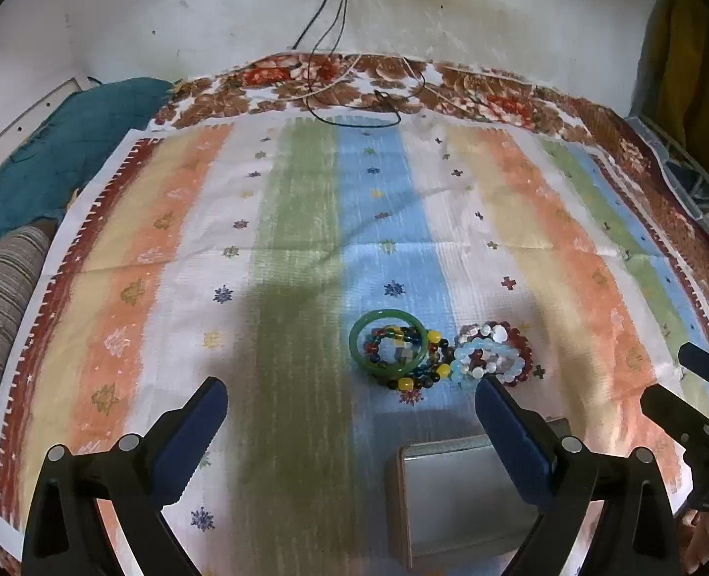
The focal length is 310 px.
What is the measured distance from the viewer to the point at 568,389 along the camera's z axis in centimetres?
25.7

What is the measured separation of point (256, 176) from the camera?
17.49 inches

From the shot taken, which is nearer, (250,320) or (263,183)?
(250,320)

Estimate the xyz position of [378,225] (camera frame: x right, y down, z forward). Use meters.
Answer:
(0.030, -0.081, 0.384)

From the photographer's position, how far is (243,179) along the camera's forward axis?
43.9cm

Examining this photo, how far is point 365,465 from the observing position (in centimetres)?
21.9

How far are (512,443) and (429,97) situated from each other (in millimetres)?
802

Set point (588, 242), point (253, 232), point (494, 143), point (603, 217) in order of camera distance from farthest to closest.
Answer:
1. point (494, 143)
2. point (603, 217)
3. point (588, 242)
4. point (253, 232)

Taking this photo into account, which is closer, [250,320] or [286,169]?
[250,320]

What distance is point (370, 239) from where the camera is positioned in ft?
1.214

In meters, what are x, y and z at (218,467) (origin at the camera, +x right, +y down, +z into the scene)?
(-0.114, 0.149, 0.203)

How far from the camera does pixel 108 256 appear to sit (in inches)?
13.39

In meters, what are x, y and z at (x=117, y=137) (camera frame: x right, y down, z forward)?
(-0.566, -0.366, 0.497)

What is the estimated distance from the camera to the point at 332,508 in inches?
7.61

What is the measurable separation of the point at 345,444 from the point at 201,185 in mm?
434

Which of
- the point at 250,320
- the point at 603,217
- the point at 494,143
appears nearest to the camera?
the point at 250,320

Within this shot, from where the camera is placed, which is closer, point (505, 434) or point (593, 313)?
point (505, 434)

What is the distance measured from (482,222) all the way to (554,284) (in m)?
0.133

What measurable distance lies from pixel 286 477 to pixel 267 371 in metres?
0.098

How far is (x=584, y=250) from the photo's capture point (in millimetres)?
387

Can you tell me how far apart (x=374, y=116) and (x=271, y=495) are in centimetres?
68.4

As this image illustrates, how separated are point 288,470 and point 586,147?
1042 millimetres

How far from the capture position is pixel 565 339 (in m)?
0.294
